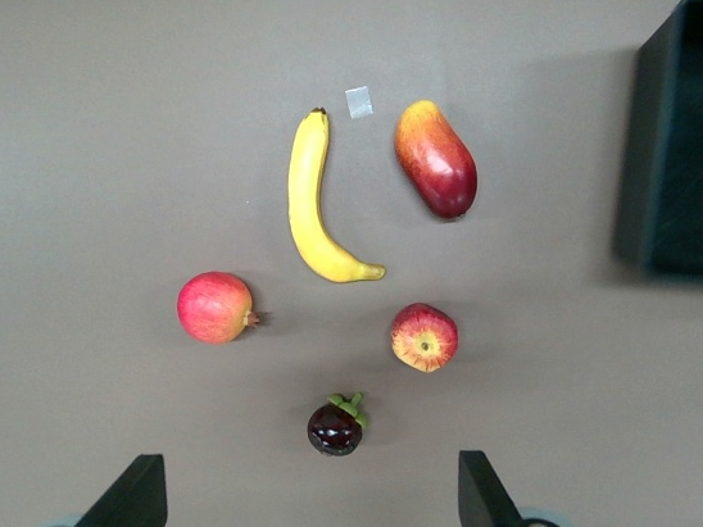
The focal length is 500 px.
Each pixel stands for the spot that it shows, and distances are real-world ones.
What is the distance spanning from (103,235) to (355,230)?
291mm

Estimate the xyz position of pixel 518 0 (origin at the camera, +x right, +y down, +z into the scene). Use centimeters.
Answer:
(17.1, -26.9, 51.3)

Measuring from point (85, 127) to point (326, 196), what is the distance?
280mm

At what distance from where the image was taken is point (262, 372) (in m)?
0.584

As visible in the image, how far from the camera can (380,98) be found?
53.3 centimetres

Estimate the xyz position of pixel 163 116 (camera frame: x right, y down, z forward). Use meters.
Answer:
(-0.206, -0.162, 0.545)

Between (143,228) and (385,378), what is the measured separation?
328 mm

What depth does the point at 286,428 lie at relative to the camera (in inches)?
23.36

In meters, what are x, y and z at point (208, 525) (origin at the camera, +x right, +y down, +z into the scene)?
(-0.182, 0.334, 0.620)

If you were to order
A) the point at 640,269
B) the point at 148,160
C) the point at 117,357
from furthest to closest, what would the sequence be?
the point at 117,357 > the point at 148,160 > the point at 640,269

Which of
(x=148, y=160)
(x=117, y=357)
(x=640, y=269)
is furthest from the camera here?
(x=117, y=357)

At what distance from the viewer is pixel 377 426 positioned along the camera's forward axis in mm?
587

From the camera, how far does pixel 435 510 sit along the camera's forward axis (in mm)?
601

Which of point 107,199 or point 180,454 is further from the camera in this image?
point 180,454

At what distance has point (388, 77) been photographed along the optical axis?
52.9 centimetres

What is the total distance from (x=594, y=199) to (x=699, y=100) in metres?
0.140

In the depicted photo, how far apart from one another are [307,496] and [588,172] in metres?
0.500

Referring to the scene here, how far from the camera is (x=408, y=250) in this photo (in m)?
0.554

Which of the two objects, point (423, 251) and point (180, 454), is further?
point (180, 454)

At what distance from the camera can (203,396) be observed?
593 millimetres

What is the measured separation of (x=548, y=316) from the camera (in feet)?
1.830

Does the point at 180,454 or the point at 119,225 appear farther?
the point at 180,454

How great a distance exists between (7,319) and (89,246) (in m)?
0.143
